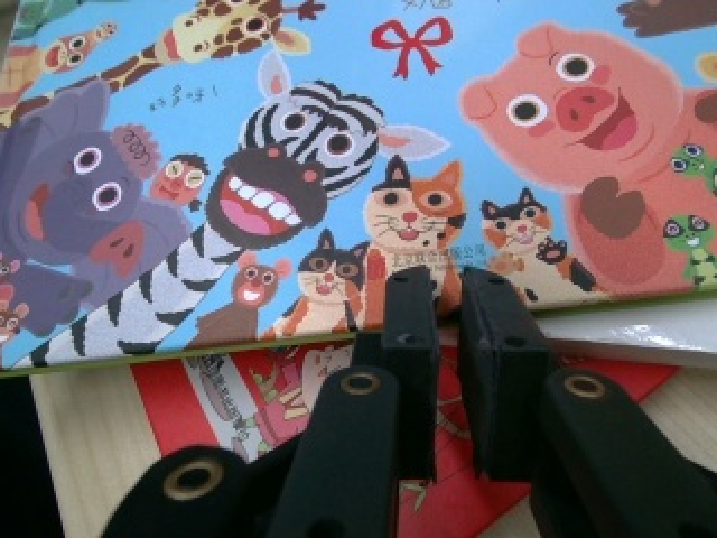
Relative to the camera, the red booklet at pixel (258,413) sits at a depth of 13.1 cm.
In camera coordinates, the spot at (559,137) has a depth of 10.7 cm.
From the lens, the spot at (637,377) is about 10.6 cm away.
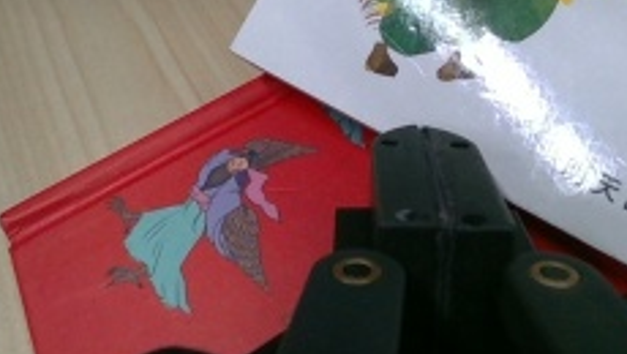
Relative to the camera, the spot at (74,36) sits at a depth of 17.0 cm.
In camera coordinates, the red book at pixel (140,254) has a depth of 12.2 cm.
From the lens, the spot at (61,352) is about 11.6 cm away.
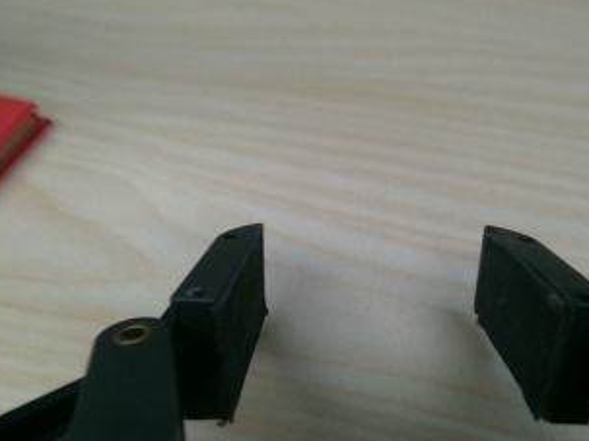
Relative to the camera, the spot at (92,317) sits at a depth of 11.5 cm.
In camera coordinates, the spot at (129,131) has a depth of 15.4 cm.
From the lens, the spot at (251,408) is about 9.9 cm away.
